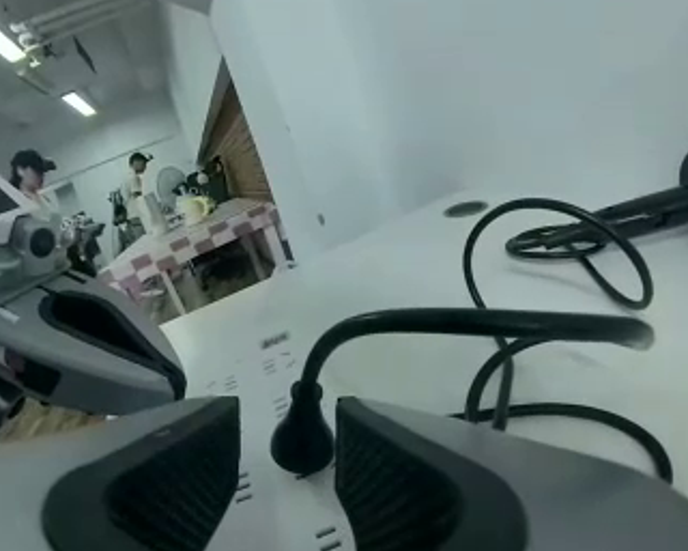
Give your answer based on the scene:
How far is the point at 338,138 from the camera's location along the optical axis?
2.479 feet

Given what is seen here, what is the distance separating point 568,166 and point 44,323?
56.3 cm

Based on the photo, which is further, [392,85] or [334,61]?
[334,61]

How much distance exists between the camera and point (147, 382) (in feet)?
0.455

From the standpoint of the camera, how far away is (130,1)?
1.950m

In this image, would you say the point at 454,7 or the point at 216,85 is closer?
the point at 454,7

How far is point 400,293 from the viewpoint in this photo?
32.6 cm

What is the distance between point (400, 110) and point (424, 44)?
0.532 feet

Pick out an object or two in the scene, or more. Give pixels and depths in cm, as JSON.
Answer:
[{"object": "plug", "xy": [297, 442], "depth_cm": 13.5}]

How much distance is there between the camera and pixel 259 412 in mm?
184

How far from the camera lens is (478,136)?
1.674 ft

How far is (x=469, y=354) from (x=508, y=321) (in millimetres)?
157

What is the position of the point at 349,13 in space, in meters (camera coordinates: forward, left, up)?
(0.605, -0.032, 0.589)

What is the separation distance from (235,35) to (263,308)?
829 mm

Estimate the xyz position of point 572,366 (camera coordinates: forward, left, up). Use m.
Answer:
(0.180, -0.139, -0.057)

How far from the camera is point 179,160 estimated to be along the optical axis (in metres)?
4.459

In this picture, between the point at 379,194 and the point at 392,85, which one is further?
the point at 379,194

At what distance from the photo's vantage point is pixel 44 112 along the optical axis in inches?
132.72
